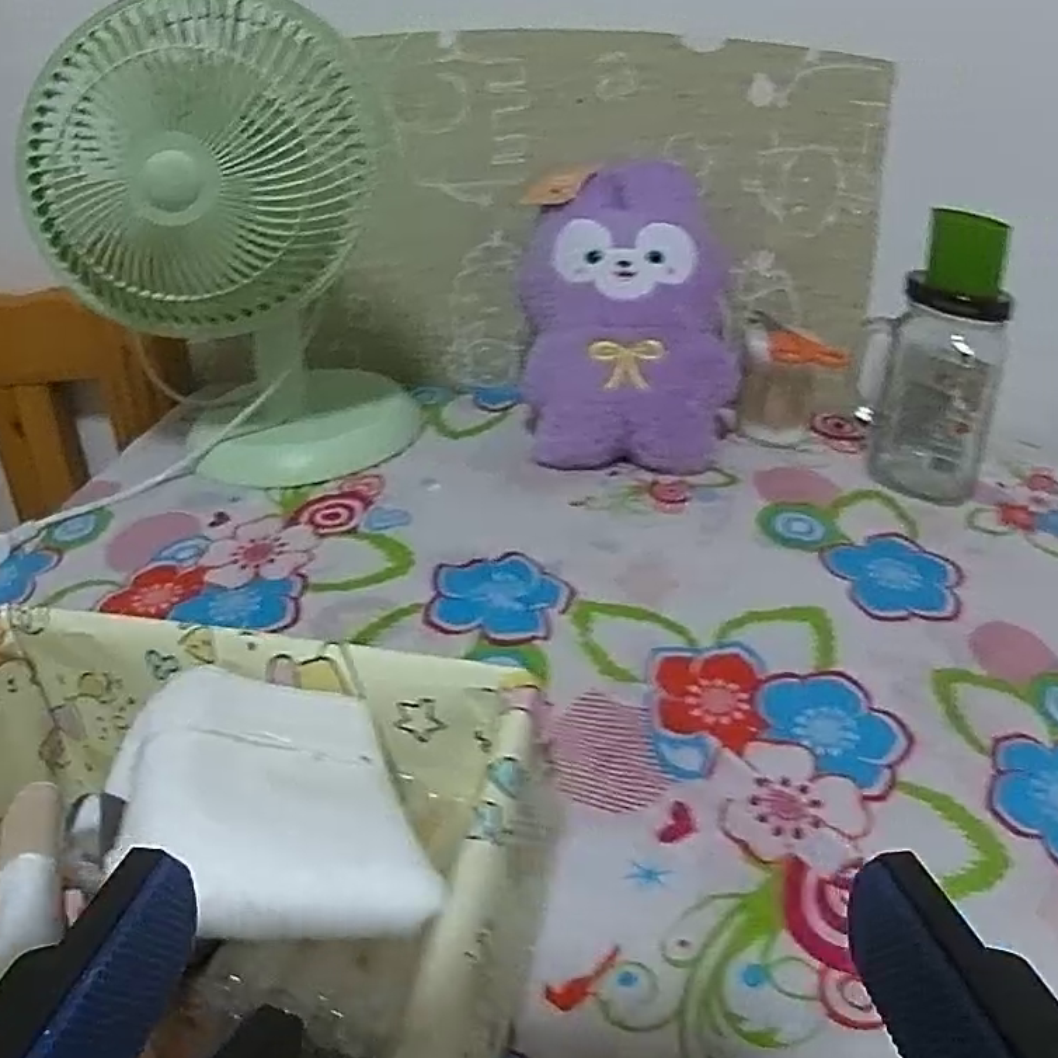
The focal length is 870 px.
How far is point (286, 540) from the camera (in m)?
0.493
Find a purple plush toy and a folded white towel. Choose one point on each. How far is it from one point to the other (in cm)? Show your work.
Purple plush toy: pixel (632, 322), depth ≈ 51.9 cm
Folded white towel: pixel (272, 806), depth ≈ 18.8 cm
Offset across the image ≈ 26.2 cm
Depth offset = 51.9 − 18.8 = 33.1 cm
Total distance = √(offset across the image² + depth offset²) = √(26.2² + 33.1²) = 42.2 cm
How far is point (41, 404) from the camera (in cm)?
71.1
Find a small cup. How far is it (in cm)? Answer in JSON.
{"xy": [779, 392], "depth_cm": 56.7}
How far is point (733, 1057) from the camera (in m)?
0.239
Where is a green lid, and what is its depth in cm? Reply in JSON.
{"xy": [968, 256], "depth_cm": 44.0}
